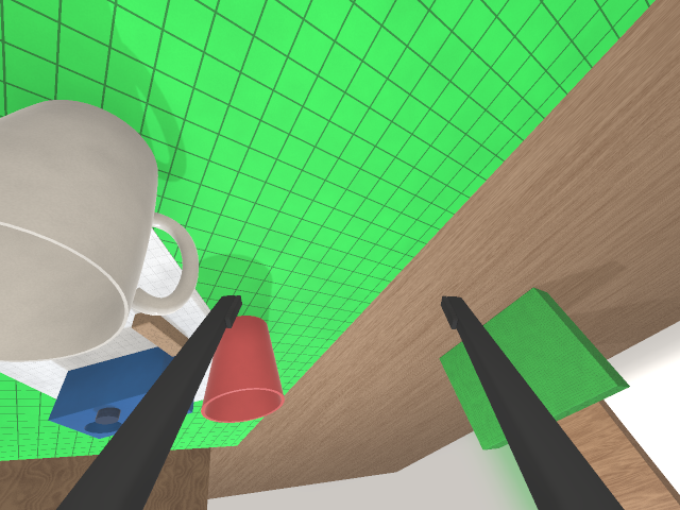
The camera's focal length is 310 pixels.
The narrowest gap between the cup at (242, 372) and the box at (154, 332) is 3.0 cm.
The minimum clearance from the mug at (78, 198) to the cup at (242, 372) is 12.3 cm.
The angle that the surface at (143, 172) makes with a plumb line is 5 degrees.
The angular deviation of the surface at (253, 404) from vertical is 8 degrees.
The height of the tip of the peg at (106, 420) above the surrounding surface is 0.9 cm.
